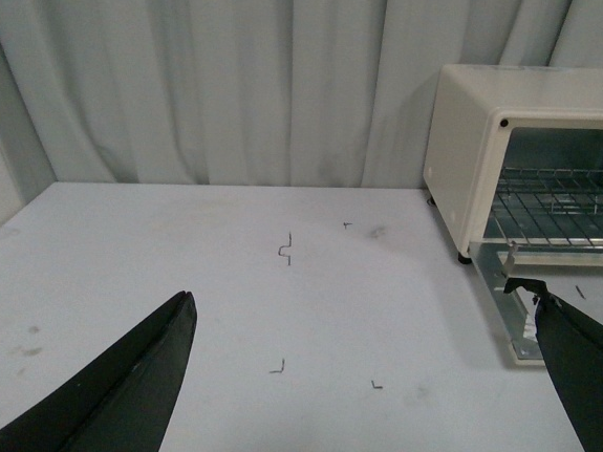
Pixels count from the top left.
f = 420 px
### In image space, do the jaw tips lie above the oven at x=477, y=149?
no

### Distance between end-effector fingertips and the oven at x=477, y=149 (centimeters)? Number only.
37.1

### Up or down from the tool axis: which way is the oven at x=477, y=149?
down

